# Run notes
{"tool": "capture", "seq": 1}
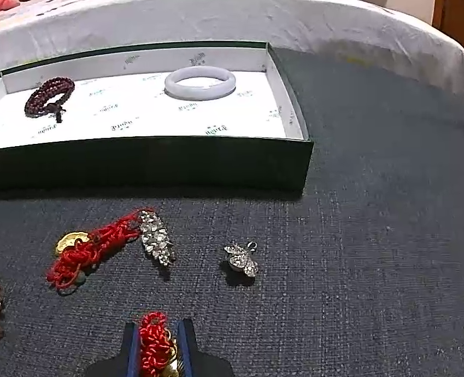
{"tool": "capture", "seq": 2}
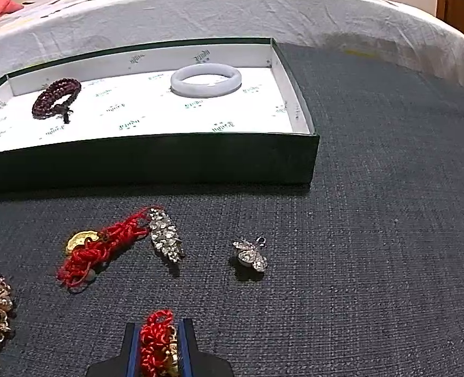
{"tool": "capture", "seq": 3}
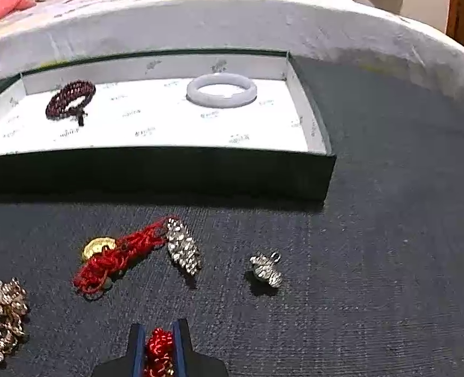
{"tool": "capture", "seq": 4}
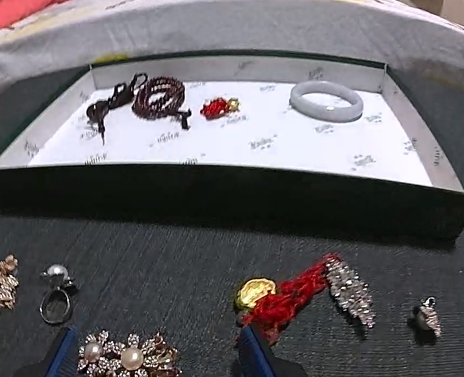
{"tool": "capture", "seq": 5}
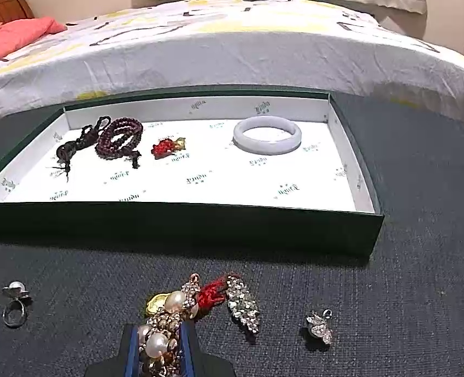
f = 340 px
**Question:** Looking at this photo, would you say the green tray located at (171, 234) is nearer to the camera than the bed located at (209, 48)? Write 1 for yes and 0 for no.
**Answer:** 1

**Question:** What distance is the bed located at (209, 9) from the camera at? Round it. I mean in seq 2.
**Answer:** Estimated at 50 centimetres.

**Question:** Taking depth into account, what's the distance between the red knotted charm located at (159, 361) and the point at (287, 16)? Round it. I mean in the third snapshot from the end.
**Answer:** Around 53 centimetres.

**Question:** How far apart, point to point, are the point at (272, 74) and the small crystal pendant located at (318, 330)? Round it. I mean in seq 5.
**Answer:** Best guess: 46 centimetres.

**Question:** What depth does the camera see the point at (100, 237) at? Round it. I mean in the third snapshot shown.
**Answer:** 17 centimetres or so.

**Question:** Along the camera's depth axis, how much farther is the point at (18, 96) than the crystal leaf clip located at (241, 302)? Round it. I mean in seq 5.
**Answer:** The point at (18, 96) is farther by 45 centimetres.

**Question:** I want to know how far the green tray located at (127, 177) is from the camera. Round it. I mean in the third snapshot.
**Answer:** Around 20 centimetres.

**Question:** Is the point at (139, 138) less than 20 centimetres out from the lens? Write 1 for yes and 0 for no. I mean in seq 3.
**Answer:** 0

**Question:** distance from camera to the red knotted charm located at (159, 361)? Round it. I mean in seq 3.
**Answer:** The camera is 11 centimetres from the red knotted charm located at (159, 361).

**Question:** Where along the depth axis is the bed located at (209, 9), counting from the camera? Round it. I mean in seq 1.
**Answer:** Roughly 50 centimetres from the viewpoint.

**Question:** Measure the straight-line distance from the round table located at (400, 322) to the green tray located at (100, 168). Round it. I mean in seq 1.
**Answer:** About 18 centimetres.

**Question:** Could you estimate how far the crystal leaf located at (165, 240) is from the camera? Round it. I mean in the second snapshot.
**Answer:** Depth: 16 centimetres.

